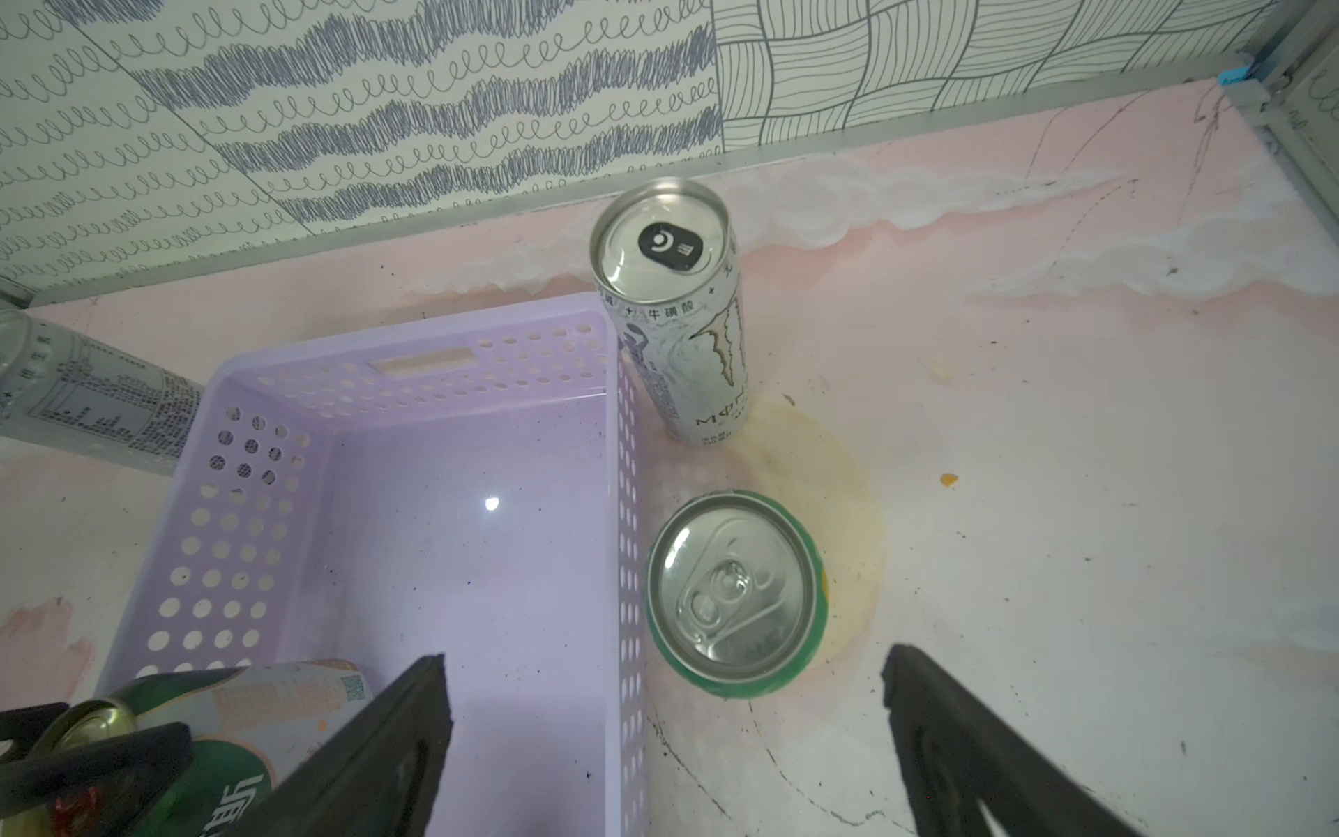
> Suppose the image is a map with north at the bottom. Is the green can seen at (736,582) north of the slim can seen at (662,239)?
yes
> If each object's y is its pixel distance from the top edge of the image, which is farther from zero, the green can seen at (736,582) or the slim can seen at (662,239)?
the green can
